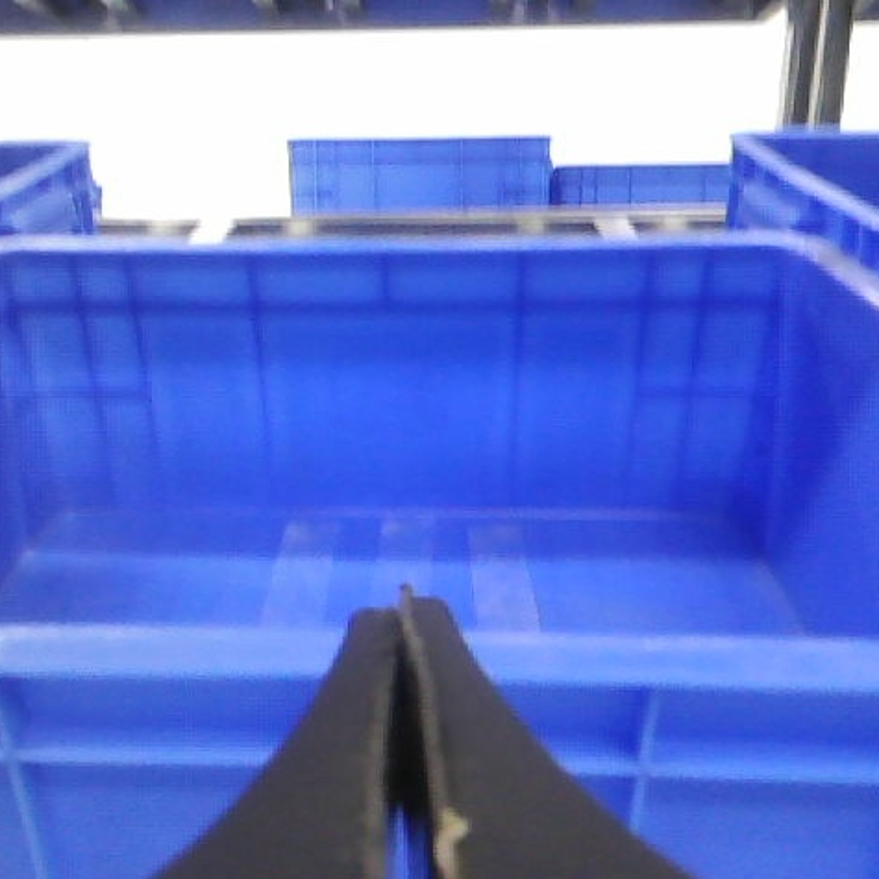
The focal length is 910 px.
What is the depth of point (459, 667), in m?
0.094
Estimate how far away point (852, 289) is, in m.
0.391
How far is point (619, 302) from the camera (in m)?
0.469
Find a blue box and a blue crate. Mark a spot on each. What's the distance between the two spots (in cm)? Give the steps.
Blue box: at (644, 184), depth ≈ 180.7 cm
Blue crate: at (382, 174), depth ≈ 150.1 cm
Offset across the image ≈ 52.2 cm
Depth offset = 180.7 − 150.1 = 30.6 cm
Distance = √(offset across the image² + depth offset²) = √(52.2² + 30.6²) = 60.5 cm
